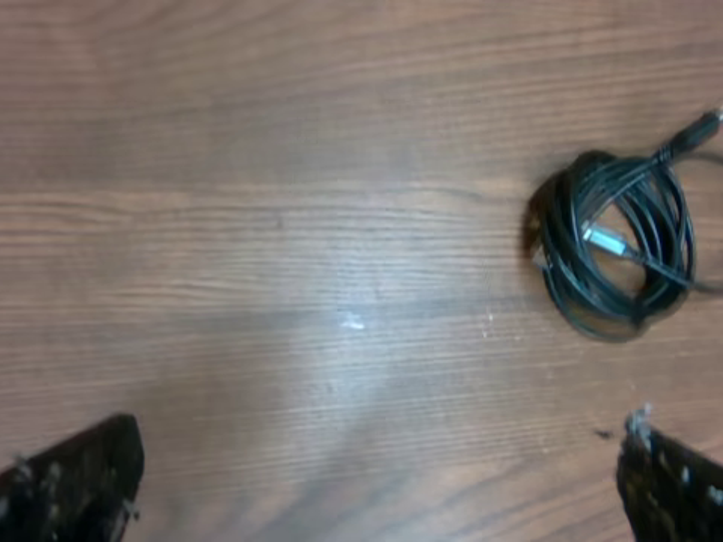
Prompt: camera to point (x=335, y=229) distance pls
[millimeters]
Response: 276 mm, roughly.

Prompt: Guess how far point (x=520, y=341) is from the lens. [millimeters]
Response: Its depth is about 280 mm.

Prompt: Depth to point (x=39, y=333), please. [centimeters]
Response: 24.5 cm.

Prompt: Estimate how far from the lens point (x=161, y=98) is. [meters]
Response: 0.276 m.

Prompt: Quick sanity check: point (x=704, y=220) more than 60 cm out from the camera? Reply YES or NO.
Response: NO

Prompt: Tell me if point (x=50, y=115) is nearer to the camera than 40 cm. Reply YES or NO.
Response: YES

